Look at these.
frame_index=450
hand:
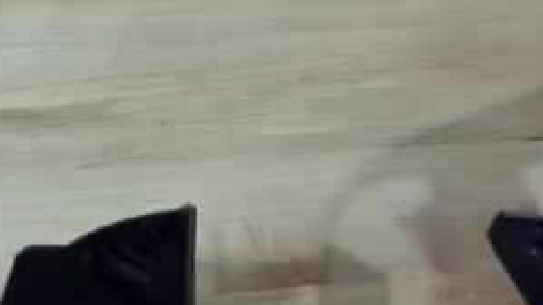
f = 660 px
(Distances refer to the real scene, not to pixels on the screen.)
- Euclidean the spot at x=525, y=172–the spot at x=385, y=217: 11.1 cm.
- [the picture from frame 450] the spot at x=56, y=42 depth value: 45.9 cm.
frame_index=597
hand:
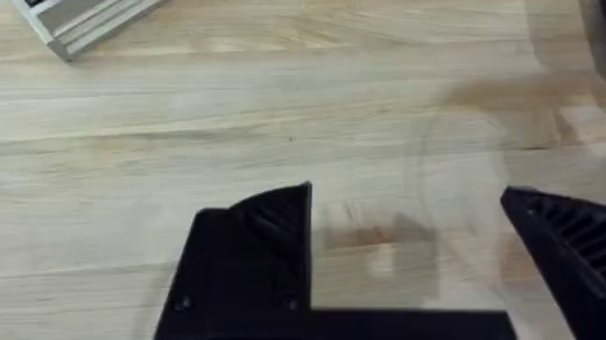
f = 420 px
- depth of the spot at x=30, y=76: 47.1 cm.
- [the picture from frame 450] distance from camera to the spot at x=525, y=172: 49.5 cm.
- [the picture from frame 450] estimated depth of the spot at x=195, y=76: 47.1 cm.
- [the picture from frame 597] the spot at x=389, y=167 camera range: 46.3 cm.
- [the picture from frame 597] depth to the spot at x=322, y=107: 47.6 cm.
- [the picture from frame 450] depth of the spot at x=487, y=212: 48.2 cm.
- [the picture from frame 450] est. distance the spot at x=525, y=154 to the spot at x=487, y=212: 5.4 cm.
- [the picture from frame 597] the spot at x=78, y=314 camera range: 41.7 cm.
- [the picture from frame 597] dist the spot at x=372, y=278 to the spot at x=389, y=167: 12.1 cm.
